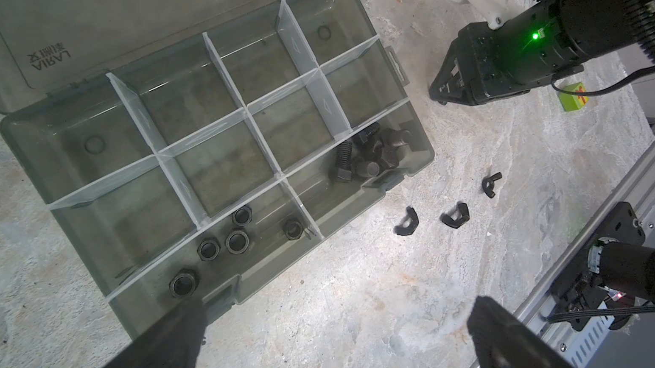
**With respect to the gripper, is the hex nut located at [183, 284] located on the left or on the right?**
Left.

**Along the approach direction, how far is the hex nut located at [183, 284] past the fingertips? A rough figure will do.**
Estimated 11 centimeters.

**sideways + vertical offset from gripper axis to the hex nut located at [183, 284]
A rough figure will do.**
Move the gripper 14 centimeters to the left and 13 centimeters down.

